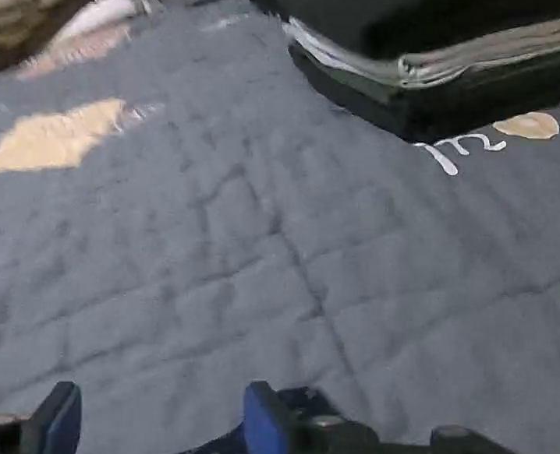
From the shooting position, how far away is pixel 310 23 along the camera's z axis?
1.969 feet

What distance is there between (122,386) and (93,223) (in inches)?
8.36

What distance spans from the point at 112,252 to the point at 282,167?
15.6 cm

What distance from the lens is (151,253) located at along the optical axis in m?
0.421

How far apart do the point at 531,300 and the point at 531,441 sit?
9.3 centimetres

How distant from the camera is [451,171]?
1.354 ft

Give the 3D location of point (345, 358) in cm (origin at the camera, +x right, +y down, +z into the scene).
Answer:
(3.5, 6.8, 29.6)

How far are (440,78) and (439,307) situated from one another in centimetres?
22.2

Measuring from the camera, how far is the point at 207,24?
3.414 feet

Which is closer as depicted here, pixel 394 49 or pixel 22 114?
pixel 394 49

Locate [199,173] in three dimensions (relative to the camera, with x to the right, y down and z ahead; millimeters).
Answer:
(-72, -48, 516)

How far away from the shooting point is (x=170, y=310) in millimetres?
361

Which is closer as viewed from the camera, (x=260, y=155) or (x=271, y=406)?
(x=271, y=406)

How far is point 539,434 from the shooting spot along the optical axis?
0.229 meters

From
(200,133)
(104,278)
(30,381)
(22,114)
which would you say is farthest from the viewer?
(22,114)

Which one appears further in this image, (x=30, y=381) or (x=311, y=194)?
(x=311, y=194)

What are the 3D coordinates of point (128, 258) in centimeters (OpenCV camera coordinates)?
(-11.3, 2.4, 42.3)

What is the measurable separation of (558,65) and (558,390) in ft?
1.086

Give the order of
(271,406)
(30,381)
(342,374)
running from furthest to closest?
(30,381), (342,374), (271,406)

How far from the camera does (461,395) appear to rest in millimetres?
257

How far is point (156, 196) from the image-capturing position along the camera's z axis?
0.497 m

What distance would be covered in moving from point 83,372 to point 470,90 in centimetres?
36.7

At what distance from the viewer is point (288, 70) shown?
27.86 inches
